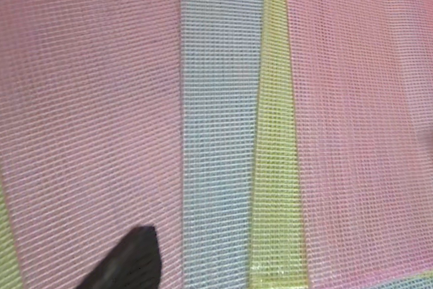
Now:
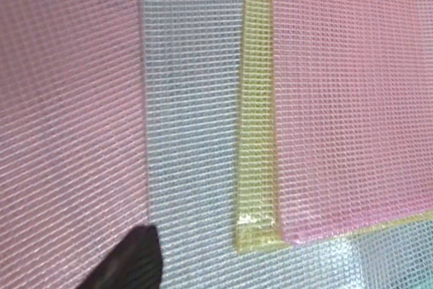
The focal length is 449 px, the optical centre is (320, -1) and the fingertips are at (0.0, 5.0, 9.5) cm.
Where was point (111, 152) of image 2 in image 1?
[156, 204]
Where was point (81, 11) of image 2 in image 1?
[140, 94]
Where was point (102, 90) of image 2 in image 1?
[152, 156]
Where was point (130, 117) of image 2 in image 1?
[171, 178]
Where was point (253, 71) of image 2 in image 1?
[265, 147]
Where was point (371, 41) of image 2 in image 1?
[367, 125]
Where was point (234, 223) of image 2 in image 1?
[248, 270]
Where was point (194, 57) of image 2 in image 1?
[220, 132]
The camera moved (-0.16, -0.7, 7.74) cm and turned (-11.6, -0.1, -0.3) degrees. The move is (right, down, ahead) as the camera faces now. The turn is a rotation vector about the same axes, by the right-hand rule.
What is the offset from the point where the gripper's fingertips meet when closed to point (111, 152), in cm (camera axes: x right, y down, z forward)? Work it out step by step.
Match in image 1: (156, 204)
Lens distortion: small
With the camera's turn undone = (156, 204) rotated by (11.6, 0.1, 0.3) degrees = (167, 101)
Parallax in x = 167 - 111 = 56 px
Pixels from centre = 167 - 320 = -153 px
Depth = (focal length * move right - pixels from centre * move ahead) / parallax = (449 * (-0.16) - (-153) * 7.74) / 56 = (-71.84 - (-1184.22)) / 56 = 1112.38 / 56 = 19.9 cm
Right of the camera: about -9.2 cm
Down from the camera: about 6.3 cm
From the fingertips = (right, down, depth) - fingertips = (-9.2, 6.3, 19.9) - (0.0, 5.0, 9.5) = (-9.2, 1.3, 10.4) cm
Between the fingers? no
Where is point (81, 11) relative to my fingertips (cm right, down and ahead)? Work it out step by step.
Match in image 1: (140, 94)
Lens distortion: small
With the camera's turn undone = (140, 94) rotated by (11.6, 0.1, 0.3) degrees = (145, 1)
Parallax in x = 145 - 81 = 64 px
Pixels from centre = 145 - 320 = -175 px
Depth = (focal length * move right - pixels from centre * move ahead) / parallax = (449 * (-0.16) - (-175) * 7.74) / 64 = (-71.84 - (-1354.5)) / 64 = 1282.66 / 64 = 20.0 cm
Right of the camera = (x - centre x) * depth / focal length = (81 - 320) * 20.0 / 449 = -10.6 cm
Down from the camera = (y - centre y) * depth / focal length = (11 - (-1)) * 20.0 / 449 = 0.5 cm
From the fingertips = (right, down, depth) - fingertips = (-10.6, 0.5, 20.0) - (0.0, 5.0, 9.5) = (-10.6, -4.5, 10.5) cm
Between the fingers? no
